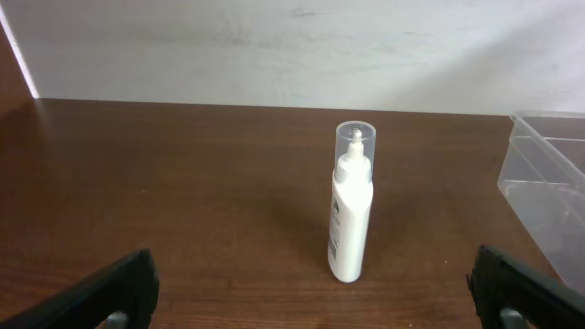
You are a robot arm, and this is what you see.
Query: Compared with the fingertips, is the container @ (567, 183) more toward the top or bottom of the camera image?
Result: The container @ (567, 183) is closer to the top edge than the fingertips.
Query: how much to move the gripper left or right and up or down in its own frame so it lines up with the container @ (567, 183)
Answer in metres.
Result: Move the gripper 0.225 m to the right and 0.083 m down.
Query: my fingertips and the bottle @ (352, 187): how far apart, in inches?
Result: Distance is 6.0 in.
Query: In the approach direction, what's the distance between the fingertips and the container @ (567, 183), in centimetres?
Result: I'd say 17.7 cm.
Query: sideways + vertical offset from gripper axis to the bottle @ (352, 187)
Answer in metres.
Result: To center the bottle @ (352, 187) on the tool axis, the gripper moves 0.027 m to the right and 0.061 m down.
